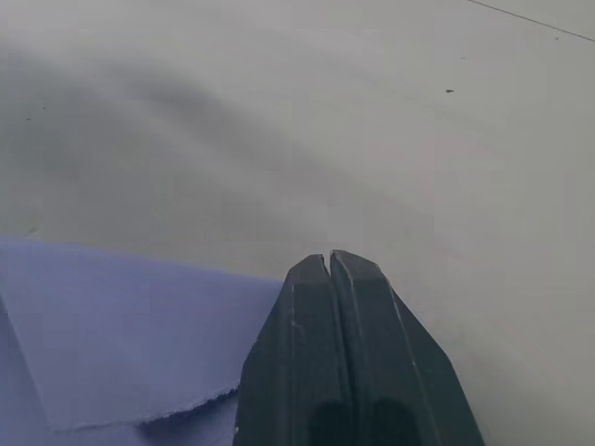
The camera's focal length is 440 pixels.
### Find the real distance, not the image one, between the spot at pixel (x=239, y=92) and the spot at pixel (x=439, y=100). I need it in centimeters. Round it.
Around 7 cm.

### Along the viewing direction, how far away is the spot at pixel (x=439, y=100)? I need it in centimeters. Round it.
That's 15 cm.

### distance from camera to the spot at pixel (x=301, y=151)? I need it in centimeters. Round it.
Estimated at 14 cm.

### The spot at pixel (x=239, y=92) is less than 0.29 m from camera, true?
yep

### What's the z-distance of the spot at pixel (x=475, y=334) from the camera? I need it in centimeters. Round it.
I'd say 10 cm.

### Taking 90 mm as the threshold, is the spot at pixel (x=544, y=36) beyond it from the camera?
yep

